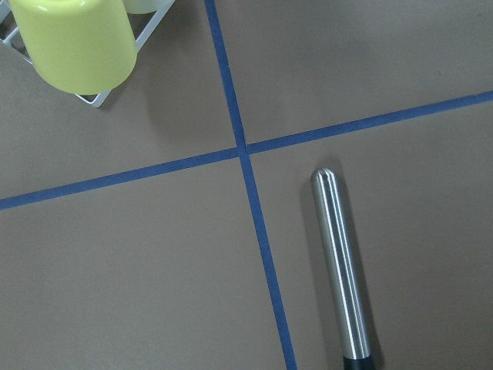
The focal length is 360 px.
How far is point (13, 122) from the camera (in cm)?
34.8
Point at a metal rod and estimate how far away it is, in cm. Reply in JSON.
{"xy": [353, 334], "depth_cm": 32.6}
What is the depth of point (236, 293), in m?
0.344
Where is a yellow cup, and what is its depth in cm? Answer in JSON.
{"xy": [79, 42], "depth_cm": 22.2}
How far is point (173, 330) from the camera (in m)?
0.343
